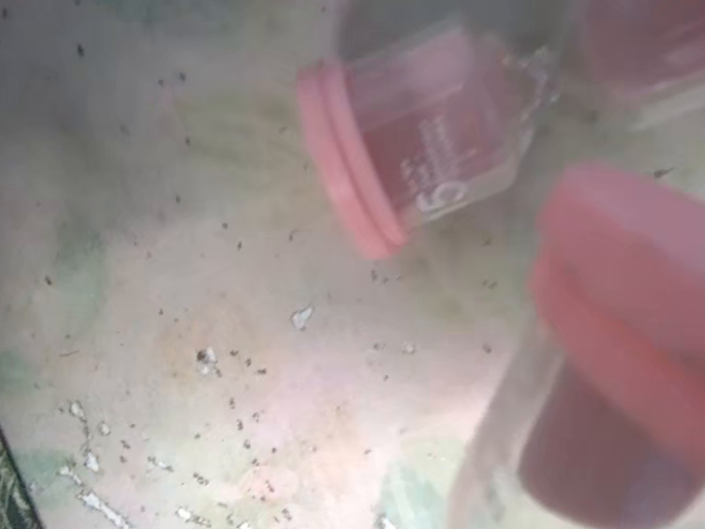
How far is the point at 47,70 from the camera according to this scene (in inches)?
7.07

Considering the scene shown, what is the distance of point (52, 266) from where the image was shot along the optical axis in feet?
0.616

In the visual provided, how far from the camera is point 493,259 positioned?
16.2 cm

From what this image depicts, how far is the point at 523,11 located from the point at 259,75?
0.068 m

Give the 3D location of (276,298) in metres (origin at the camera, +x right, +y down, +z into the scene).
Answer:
(-0.020, 0.009, 0.175)

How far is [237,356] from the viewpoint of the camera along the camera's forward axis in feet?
0.591

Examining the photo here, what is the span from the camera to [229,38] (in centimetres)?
16.8

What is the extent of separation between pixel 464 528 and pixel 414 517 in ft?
0.051

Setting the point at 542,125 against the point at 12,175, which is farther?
the point at 12,175

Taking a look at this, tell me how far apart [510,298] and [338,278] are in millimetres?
46

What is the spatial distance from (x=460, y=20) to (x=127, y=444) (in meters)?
0.146

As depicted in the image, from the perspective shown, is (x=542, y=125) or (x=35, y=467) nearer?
(x=542, y=125)

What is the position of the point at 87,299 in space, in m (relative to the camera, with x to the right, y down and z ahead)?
(-0.076, 0.010, 0.187)

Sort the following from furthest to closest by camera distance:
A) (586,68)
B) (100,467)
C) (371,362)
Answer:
(100,467) → (371,362) → (586,68)

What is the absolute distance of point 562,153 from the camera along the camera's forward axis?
155 millimetres

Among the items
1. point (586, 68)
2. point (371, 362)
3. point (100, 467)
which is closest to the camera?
point (586, 68)

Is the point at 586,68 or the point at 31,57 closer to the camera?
the point at 586,68

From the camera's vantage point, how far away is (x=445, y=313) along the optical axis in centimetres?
16.7

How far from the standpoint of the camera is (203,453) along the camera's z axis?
187mm

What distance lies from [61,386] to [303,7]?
124 mm

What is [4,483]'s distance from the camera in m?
0.197

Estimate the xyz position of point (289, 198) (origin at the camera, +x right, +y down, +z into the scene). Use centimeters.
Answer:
(-1.6, -1.6, 17.1)

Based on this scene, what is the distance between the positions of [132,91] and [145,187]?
0.94 inches
